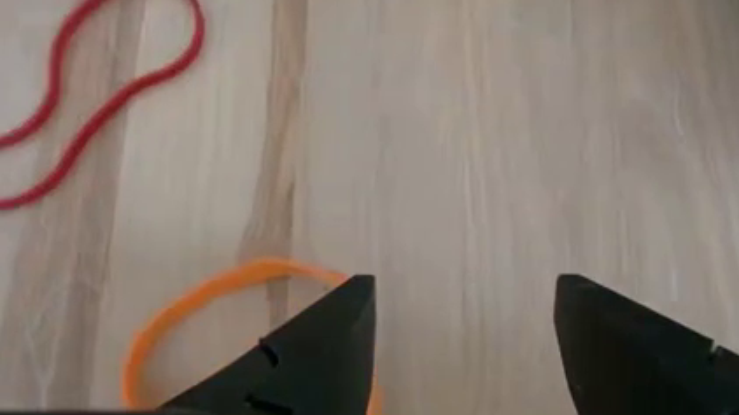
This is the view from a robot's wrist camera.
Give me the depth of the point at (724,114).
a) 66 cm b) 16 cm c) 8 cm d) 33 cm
b)

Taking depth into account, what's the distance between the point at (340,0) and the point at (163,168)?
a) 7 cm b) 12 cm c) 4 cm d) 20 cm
a)

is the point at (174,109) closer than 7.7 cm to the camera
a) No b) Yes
a)

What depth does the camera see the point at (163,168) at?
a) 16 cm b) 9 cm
a)

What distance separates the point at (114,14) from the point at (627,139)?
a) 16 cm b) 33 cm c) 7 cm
a)

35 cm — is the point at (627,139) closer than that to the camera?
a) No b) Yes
b)

